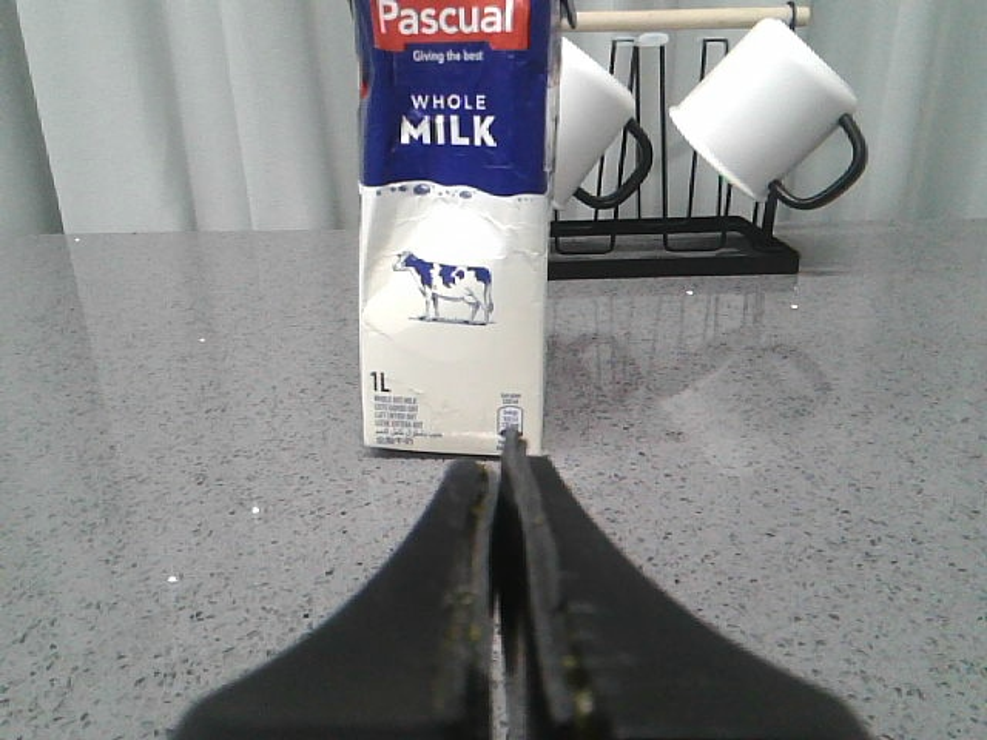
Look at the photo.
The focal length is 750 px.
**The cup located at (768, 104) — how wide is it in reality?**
11.6cm

